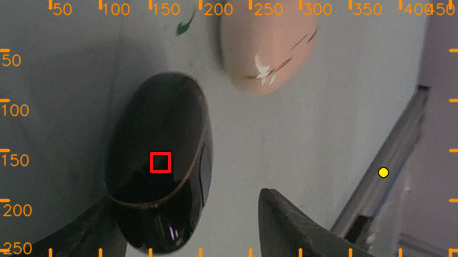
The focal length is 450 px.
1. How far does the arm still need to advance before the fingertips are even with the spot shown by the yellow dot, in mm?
201 mm.
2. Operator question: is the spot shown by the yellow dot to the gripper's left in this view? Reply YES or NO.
NO.
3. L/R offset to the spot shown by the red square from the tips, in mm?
6 mm to the left.
